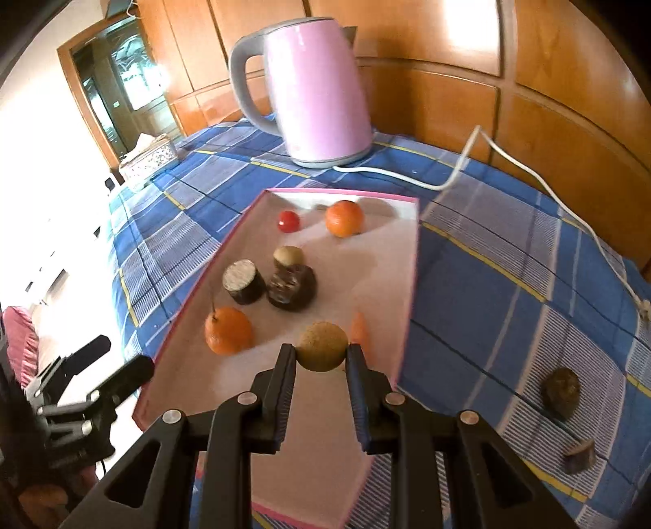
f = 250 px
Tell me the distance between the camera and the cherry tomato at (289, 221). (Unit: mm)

Roughly 265 mm.

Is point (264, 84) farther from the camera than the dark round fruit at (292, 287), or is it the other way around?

Point (264, 84).

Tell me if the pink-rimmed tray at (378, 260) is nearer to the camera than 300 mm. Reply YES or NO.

YES.

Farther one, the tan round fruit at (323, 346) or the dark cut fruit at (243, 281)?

The dark cut fruit.

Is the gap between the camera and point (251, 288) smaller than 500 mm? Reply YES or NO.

YES.

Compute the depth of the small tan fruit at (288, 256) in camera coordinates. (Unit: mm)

Roughly 230 mm.

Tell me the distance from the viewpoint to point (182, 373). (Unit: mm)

Roughly 198 mm.

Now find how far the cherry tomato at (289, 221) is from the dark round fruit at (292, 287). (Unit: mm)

Roughly 94 mm.

